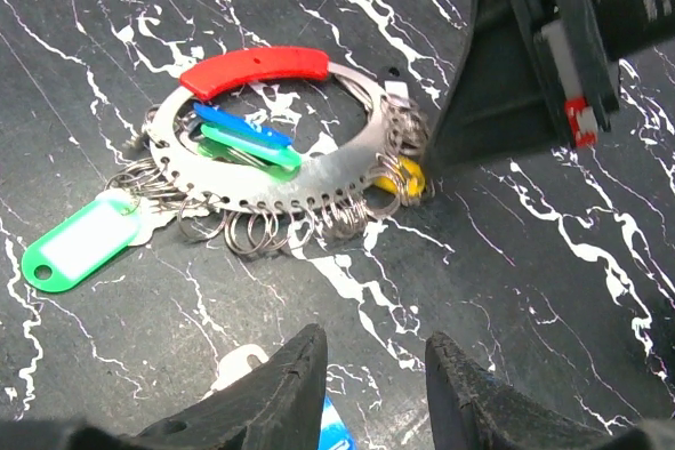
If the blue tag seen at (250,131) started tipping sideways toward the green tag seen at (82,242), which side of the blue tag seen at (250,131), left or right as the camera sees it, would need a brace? left
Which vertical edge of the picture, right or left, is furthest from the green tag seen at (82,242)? right
